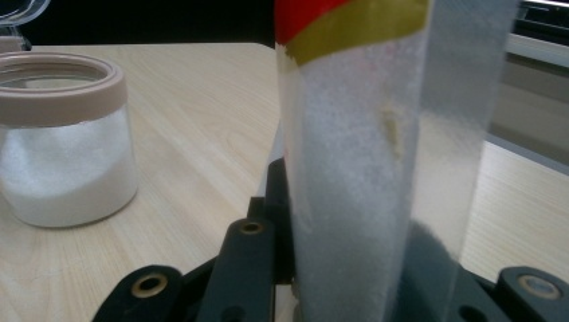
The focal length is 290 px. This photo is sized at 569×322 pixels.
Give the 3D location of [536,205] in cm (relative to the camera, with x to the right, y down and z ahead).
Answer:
(27.1, 4.8, 31.1)

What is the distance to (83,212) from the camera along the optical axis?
0.621ft

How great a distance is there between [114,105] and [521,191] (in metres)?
0.41

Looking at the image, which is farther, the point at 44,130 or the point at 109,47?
the point at 109,47

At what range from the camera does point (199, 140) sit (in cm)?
31.4

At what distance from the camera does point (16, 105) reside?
0.14 meters

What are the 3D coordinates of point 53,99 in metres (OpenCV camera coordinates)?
(-0.114, -0.030, 0.143)

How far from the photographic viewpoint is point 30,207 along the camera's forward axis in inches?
7.05

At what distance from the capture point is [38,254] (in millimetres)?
174

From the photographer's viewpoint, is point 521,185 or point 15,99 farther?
point 521,185

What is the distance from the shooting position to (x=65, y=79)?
19.2cm

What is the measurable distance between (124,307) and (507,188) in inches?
15.73

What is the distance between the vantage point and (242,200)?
24.4cm

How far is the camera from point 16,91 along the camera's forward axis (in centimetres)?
13.8

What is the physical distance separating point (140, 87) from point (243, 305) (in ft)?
1.38

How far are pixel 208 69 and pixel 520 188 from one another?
0.49 meters

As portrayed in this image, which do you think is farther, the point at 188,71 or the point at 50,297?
the point at 188,71

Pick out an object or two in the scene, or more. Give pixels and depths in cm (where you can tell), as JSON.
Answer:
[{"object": "jar", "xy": [63, 141], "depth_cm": 15.8}, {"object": "pouch", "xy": [363, 167]}]
